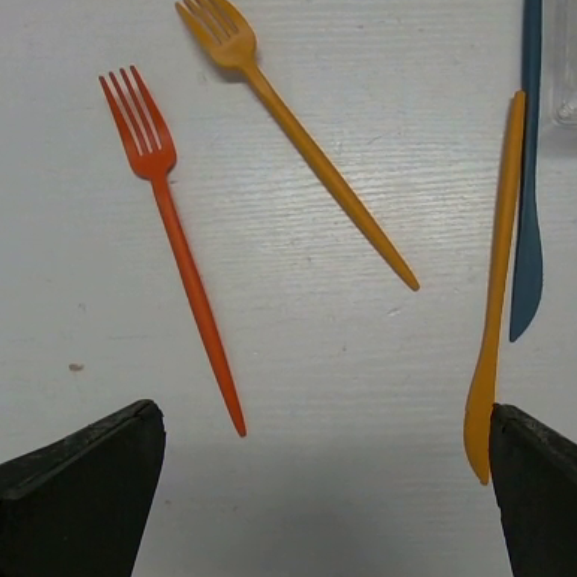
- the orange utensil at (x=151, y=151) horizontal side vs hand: Left
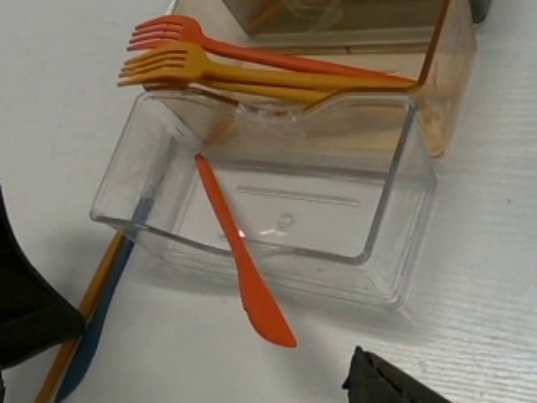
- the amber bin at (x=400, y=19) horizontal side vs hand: Right
